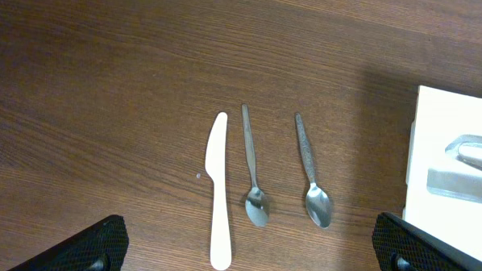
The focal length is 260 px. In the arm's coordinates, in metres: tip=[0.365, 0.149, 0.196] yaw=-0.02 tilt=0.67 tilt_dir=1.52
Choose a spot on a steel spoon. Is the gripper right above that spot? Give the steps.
Steel spoon: at (318, 204)
Going straight down, the gripper lands at: (247, 204)
Offset right in the picture ≈ 0.081 m
Offset up in the picture ≈ 0.000 m
Picture right, in the arm's axes = (cos(yaw), sin(yaw)) = (cos(-0.02), sin(-0.02)) = (1.000, -0.020)
Picture up, in the arm's axes = (-sin(yaw), cos(yaw)) = (0.020, 1.000)
Move = offset right * picture right + offset up * picture up = 0.081 * (1.000, -0.020) + 0.000 * (0.020, 1.000) = (0.081, -0.002) m
Target = tip + move = (0.365, 0.149) + (0.081, -0.002) = (0.446, 0.147) m
Distance to move = sqrt(0.081^2 + (-0.002)^2) = 0.081 m
Lined up (within 0.02 m)? 0.081 >= 0.02, so no
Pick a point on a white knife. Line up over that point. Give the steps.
White knife: at (214, 156)
Going straight down, the gripper lands at: (247, 204)
Offset right in the picture ≈ -0.038 m
Offset up in the picture ≈ 0.053 m
Picture right, in the arm's axes = (cos(yaw), sin(yaw)) = (cos(-0.02), sin(-0.02)) = (1.000, -0.020)
Picture up, in the arm's axes = (-sin(yaw), cos(yaw)) = (0.020, 1.000)
Move = offset right * picture right + offset up * picture up = -0.038 * (1.000, -0.020) + 0.053 * (0.020, 1.000) = (-0.037, 0.054) m
Target = tip + move = (0.365, 0.149) + (-0.037, 0.054) = (0.328, 0.203) m
Distance to move = sqrt((-0.037)^2 + 0.054^2) = 0.065 m
Lined up before the move (within 0.02 m)? 0.065 >= 0.02, so no
